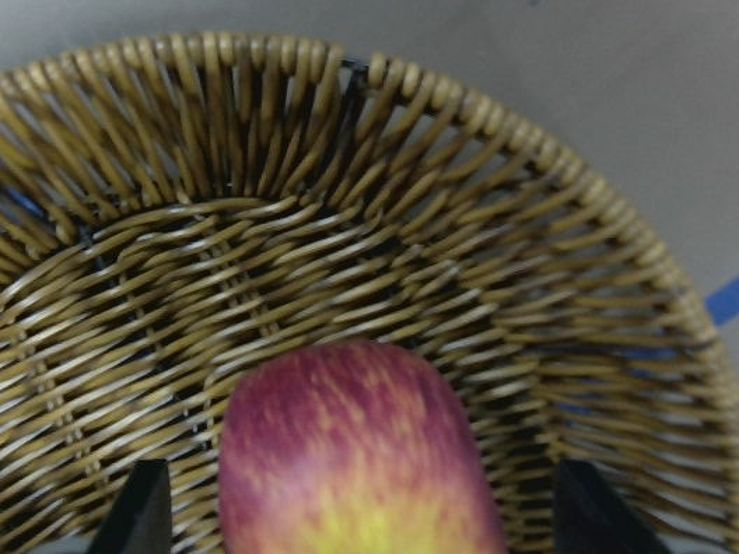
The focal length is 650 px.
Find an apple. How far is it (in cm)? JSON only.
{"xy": [357, 498], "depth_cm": 11.0}
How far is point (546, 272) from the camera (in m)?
0.155
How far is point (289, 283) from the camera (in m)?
0.164
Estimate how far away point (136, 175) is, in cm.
15.1
